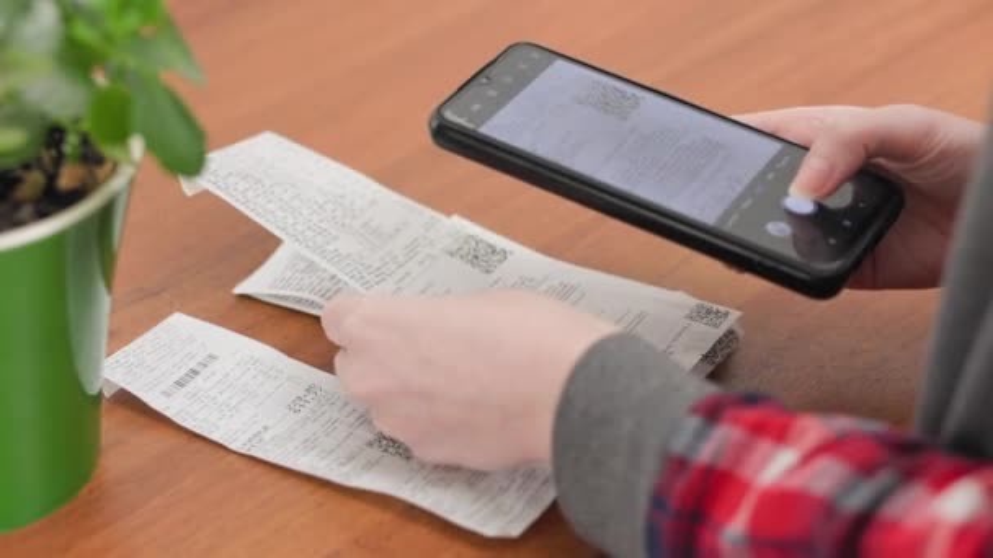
> Find the distance between the smartphone at (665, 167) and the camera. Measure in millimeters.
774 millimetres
> how far away is the black phone case at (652, 216) from the camera in this shot
Measure in millimeters.
755 millimetres
> Under 400 millimetres from the camera, the point at (79, 284)? Write 1 for yes and 0 for no.
0
> Which is farther away in this picture, the point at (817, 170) or the point at (961, 439)?
The point at (817, 170)
> Given 430 millimetres, is the point at (616, 276) nearer the camera than that? Write 1 for yes and 0 for no.
0
